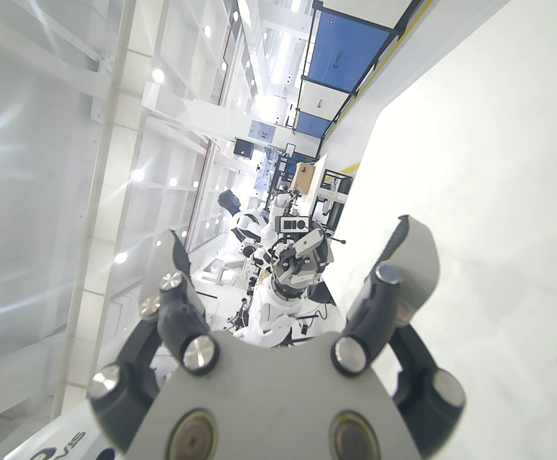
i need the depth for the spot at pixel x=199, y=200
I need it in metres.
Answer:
4.927
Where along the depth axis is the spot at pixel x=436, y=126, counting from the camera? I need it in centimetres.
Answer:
33.3
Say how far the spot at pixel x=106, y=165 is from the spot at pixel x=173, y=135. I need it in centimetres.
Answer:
131.8
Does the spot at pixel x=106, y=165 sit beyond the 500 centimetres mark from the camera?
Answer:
No.
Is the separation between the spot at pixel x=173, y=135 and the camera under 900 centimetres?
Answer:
Yes.
